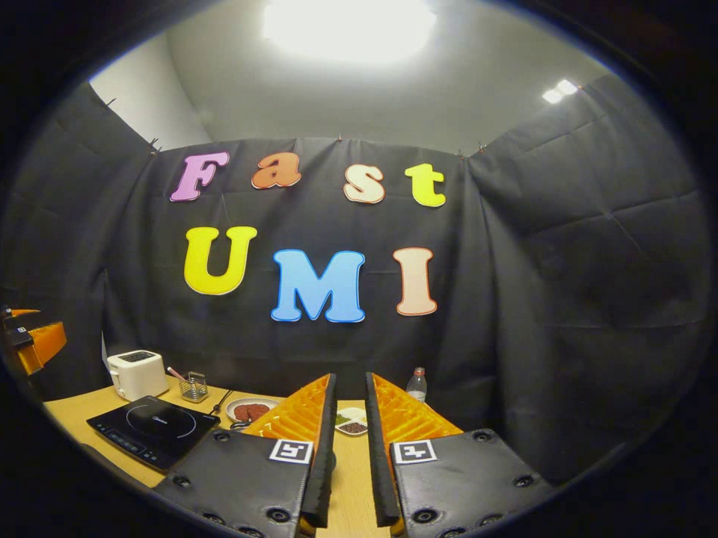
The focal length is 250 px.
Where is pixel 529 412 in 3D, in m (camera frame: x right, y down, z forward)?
(0.585, 0.545, 0.513)

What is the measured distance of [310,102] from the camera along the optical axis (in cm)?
167.1

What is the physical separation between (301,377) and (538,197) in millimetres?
1204

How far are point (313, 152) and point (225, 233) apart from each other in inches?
25.25

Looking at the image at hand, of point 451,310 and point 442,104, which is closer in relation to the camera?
point 451,310

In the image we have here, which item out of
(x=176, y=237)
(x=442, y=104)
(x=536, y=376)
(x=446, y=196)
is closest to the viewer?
(x=536, y=376)

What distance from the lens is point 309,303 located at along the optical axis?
886 mm

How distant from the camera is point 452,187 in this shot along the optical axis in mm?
1129

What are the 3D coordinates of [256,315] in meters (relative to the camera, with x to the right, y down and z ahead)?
(-0.393, 0.203, 0.849)

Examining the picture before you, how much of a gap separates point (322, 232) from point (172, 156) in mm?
1189

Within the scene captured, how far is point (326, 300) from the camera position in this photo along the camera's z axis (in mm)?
902

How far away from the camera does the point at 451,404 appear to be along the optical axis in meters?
0.797

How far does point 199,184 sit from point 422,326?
1.325 metres

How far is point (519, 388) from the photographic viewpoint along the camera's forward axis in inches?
23.57

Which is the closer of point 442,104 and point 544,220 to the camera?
point 544,220

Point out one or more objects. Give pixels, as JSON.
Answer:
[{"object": "toaster", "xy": [135, 373]}]

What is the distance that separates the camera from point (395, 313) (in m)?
0.912

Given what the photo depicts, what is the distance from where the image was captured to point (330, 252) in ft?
3.126
